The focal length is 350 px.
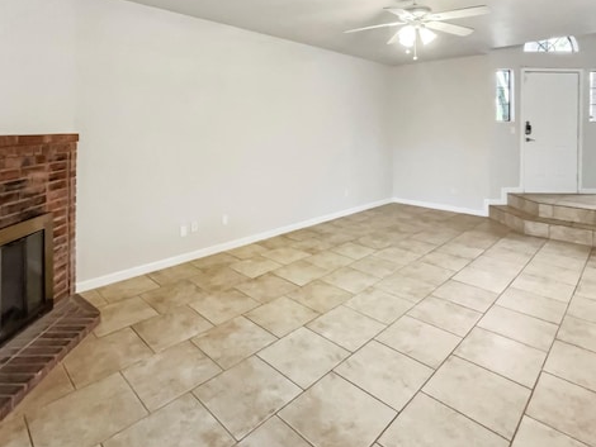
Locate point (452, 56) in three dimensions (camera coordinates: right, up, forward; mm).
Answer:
(2586, 2828, 5795)

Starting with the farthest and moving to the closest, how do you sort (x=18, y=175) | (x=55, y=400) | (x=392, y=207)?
(x=392, y=207), (x=18, y=175), (x=55, y=400)

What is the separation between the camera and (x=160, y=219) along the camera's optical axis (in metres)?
3.72

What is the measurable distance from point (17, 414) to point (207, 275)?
1.91 metres

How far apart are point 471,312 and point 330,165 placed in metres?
3.36

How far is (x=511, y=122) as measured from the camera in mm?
5833

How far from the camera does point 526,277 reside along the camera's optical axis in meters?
3.68

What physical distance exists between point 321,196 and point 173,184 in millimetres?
2592

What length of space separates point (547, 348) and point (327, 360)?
1.51 meters

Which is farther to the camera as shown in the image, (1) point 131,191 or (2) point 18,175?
(1) point 131,191

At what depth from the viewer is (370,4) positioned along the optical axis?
333 centimetres

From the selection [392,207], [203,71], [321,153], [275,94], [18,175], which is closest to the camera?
[18,175]

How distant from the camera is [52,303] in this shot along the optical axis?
9.31 feet

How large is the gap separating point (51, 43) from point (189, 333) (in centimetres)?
250

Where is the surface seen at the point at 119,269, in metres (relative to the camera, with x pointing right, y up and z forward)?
(-1.76, -0.44, 3.50)

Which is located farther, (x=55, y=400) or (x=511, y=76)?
(x=511, y=76)

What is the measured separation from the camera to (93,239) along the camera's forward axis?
3.27 meters

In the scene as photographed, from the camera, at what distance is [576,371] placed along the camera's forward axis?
7.53 ft

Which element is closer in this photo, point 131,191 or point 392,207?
point 131,191

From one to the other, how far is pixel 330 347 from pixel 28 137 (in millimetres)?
2563

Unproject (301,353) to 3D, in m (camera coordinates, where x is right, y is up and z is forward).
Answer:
(0.02, -0.86, 2.44)

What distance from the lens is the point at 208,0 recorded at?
3.17 m

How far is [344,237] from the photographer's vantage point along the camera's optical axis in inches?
197
